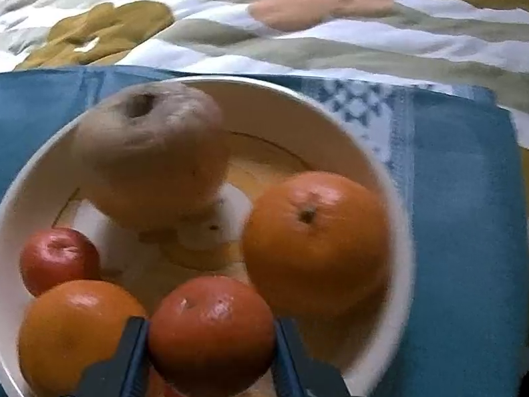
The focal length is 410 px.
**Question:** Could you tell me whether the orange fruit at <315, 241> would fit into a gap 4.3 cm wide? Answer yes or no.
**Answer:** no

